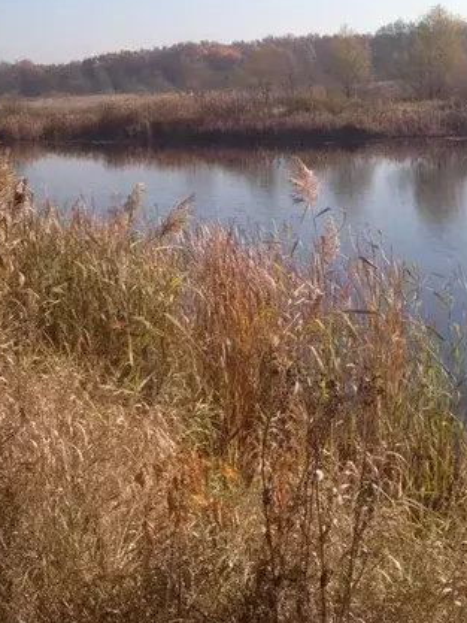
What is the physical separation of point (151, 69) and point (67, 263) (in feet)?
221

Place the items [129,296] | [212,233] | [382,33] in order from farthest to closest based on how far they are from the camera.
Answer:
[382,33] > [212,233] > [129,296]

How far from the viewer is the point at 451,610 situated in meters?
2.71

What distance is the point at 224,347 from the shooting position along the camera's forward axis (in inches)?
223

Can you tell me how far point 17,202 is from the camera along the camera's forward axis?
15.7ft

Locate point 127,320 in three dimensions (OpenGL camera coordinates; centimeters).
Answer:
(-63, -5, -585)

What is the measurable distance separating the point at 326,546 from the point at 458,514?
1.55 m

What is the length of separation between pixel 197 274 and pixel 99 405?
243 cm

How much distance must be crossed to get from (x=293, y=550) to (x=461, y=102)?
1018 inches

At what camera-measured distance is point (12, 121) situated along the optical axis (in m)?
29.4

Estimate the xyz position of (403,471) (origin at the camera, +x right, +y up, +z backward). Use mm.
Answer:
(811, -758, -4720)

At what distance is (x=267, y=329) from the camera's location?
5380 millimetres

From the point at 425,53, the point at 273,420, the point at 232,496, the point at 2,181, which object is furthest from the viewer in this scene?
the point at 425,53

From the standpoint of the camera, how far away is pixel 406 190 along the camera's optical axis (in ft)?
55.6

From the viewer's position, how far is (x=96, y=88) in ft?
220

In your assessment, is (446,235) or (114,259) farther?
(446,235)

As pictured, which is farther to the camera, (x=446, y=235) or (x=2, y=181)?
(x=446, y=235)

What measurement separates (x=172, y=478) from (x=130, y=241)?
143 inches

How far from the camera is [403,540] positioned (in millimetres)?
3500

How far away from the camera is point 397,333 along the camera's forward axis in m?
5.72

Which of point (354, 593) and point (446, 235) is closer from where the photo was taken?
point (354, 593)

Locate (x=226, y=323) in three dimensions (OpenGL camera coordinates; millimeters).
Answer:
(-44, -69, -5874)

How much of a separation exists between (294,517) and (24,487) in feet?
3.38
